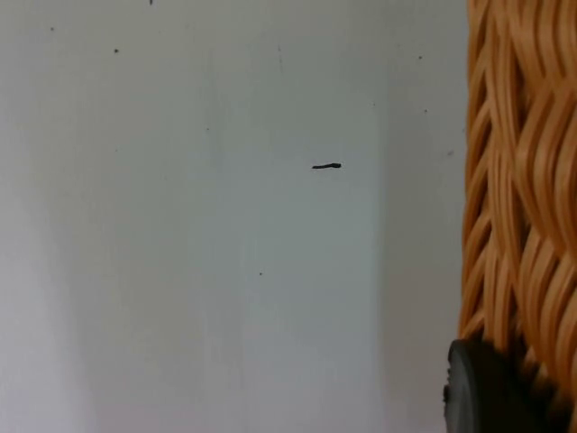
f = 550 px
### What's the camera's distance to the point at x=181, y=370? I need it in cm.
24.2cm

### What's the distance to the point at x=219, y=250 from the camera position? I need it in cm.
23.6cm

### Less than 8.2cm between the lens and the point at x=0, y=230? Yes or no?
no

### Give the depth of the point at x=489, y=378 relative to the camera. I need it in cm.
10.2cm

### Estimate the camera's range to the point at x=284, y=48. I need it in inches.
8.9in

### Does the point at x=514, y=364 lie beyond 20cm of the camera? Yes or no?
no

